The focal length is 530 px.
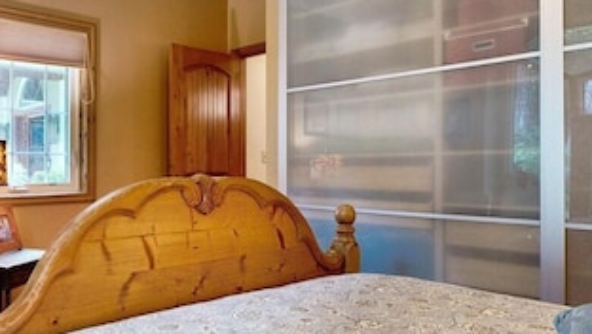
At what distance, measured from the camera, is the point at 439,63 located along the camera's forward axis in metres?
2.80

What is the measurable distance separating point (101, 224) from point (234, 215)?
1.73 ft

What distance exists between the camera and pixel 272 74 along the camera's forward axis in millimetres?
3464

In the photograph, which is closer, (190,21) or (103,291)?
(103,291)

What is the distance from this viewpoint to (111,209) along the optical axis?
1370 mm

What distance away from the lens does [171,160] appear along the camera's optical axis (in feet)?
13.0

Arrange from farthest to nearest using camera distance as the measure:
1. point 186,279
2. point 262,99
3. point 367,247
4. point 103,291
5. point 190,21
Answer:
point 262,99 > point 190,21 > point 367,247 > point 186,279 > point 103,291

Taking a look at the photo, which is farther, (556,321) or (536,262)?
(536,262)

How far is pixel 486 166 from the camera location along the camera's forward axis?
8.73 ft

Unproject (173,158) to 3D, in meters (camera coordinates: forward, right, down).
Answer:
(3.95, -0.94, -0.06)

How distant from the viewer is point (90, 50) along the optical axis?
3.52 m

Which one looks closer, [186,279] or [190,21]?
[186,279]

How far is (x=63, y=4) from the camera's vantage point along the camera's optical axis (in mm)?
3368

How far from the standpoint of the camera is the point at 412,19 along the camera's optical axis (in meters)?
2.89

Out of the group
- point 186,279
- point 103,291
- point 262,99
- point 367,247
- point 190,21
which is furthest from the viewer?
point 262,99

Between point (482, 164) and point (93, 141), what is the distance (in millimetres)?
2408

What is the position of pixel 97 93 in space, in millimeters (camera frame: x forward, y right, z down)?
(3574, -1406, -517)

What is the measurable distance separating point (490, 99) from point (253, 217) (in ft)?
4.50

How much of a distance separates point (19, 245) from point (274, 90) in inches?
73.2

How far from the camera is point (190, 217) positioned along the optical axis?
1608mm

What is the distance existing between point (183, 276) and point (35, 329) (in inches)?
18.7

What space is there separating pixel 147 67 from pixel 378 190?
2000 mm

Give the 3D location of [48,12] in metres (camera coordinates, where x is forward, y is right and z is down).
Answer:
(3.28, -1.64, -1.03)
